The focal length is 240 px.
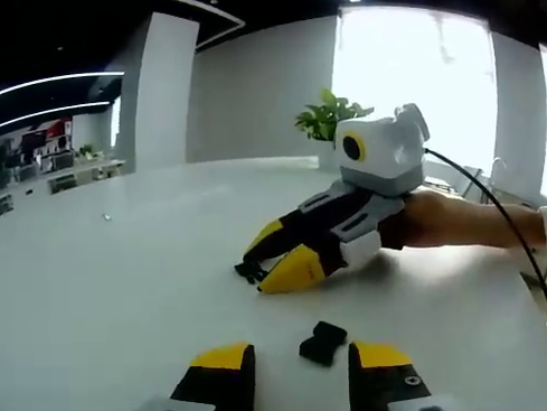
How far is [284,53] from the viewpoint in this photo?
2.491m

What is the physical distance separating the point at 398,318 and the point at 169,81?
3266 millimetres

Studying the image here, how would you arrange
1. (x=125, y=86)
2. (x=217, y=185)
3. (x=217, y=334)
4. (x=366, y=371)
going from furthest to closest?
(x=125, y=86)
(x=217, y=185)
(x=217, y=334)
(x=366, y=371)

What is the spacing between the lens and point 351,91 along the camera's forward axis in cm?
222.2

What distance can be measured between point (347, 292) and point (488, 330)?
5.25 inches

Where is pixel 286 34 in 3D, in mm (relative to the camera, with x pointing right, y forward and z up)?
(107, 2412, 2167)

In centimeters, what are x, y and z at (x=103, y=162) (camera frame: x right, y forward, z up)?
(-181.4, 202.9, 51.2)

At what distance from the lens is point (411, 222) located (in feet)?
0.612

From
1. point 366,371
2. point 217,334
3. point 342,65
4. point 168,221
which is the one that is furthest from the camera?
point 342,65

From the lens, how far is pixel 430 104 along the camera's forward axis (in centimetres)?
177.0

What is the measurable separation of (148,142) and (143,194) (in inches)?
100.80

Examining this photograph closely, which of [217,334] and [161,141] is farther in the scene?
[161,141]

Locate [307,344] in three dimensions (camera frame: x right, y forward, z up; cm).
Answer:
(1.8, 11.7, -7.8)

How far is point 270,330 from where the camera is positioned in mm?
137

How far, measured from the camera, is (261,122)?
9.458ft

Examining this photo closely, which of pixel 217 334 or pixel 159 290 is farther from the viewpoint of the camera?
pixel 159 290

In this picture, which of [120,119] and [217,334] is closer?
[217,334]

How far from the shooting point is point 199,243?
10.14 inches

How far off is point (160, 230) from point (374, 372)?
0.970 feet

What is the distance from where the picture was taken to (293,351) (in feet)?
0.394

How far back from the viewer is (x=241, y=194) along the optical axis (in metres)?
0.491

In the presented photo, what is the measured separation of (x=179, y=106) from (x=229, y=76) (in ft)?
2.766

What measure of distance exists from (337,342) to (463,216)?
0.185 meters
